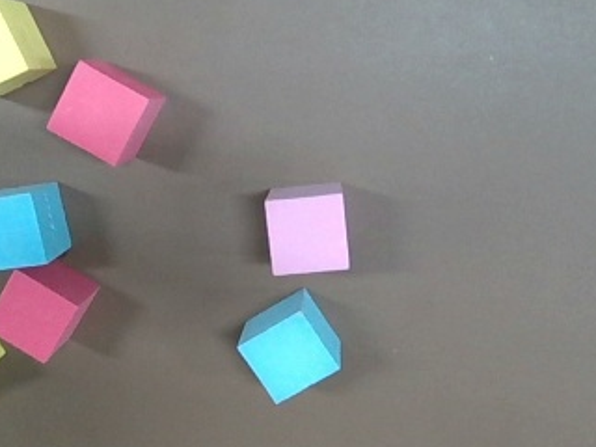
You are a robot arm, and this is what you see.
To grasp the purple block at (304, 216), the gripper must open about 5.8 centimetres.
